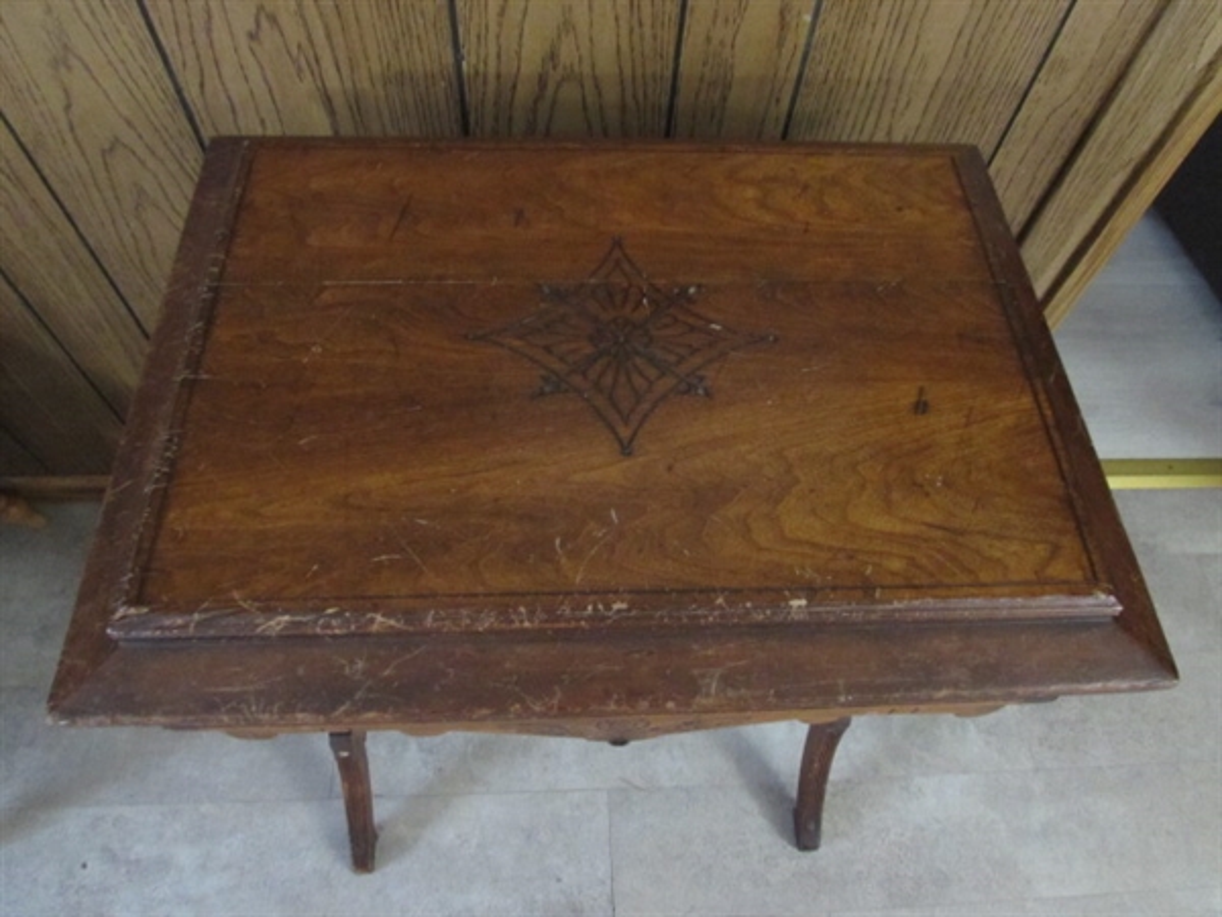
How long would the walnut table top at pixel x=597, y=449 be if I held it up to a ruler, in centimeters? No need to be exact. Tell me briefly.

Around 70 cm long.

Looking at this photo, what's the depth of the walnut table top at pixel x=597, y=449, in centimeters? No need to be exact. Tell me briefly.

The depth is 86 cm.

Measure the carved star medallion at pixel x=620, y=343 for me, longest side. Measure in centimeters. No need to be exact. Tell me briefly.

I'd put the carved star medallion at pixel x=620, y=343 at 23 cm.

